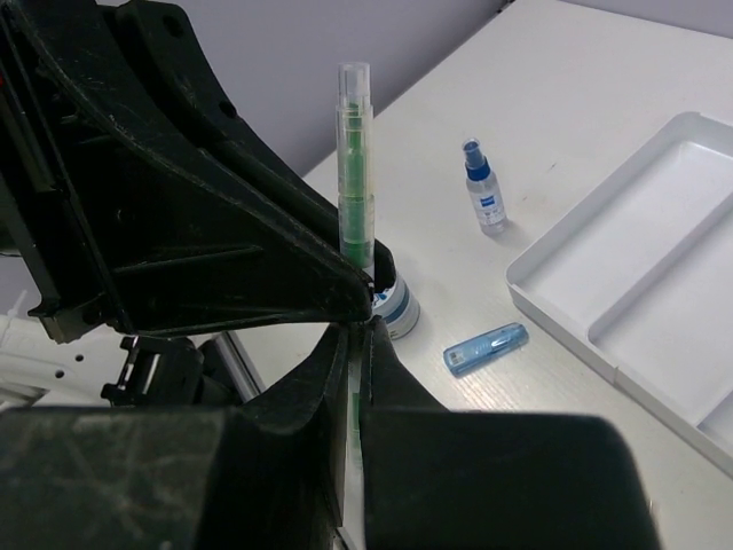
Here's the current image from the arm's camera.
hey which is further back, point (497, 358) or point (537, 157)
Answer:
Point (537, 157)
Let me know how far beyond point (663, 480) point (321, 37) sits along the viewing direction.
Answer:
311 mm
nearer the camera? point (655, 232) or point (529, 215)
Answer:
Point (655, 232)
